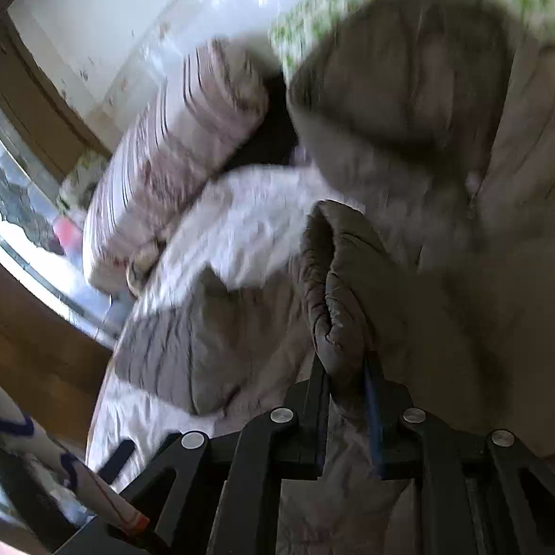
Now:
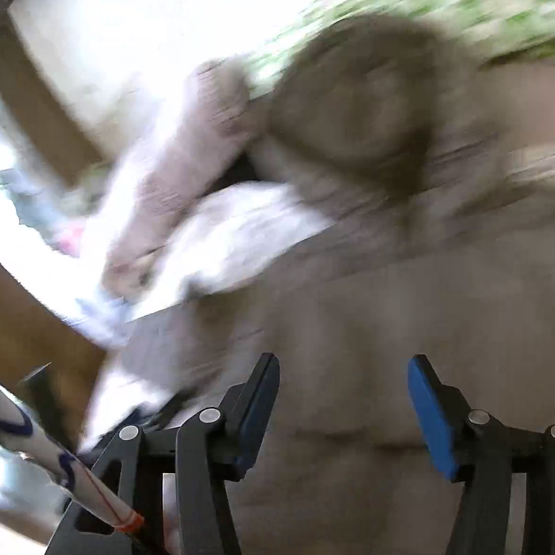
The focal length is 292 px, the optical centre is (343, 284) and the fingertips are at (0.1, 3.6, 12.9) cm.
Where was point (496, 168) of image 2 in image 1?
out of view
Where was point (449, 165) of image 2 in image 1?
[515, 149]
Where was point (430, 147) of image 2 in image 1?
[500, 129]
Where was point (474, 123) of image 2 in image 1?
[540, 108]
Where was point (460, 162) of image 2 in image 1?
[527, 147]
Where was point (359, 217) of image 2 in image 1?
[409, 201]
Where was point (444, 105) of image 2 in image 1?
[514, 86]
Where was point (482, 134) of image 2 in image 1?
[548, 120]
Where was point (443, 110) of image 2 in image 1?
[513, 91]
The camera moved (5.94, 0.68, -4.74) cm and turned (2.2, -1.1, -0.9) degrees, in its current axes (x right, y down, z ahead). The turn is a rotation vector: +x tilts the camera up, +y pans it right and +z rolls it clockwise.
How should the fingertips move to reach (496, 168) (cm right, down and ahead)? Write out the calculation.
Match in image 1: out of view, so can't triangulate
Depth by eye ≈ 25.8 cm
Right of the camera ≈ 16.1 cm
Down from the camera ≈ -12.2 cm
Offset = (right, down, depth) - fingertips = (16.1, -12.2, 25.8) - (0.1, 3.6, 12.9) = (16.0, -15.8, 12.9) cm
Between the fingers? no
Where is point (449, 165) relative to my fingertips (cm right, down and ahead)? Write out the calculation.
Match in image 1: (515, 149)
Lens distortion: too large to triangulate
Depth by eye ≈ 27.9 cm
Right of the camera ≈ 11.3 cm
Down from the camera ≈ -12.8 cm
Offset = (right, down, depth) - fingertips = (11.3, -12.8, 27.9) - (0.1, 3.6, 12.9) = (11.2, -16.4, 15.0) cm
Between the fingers? no
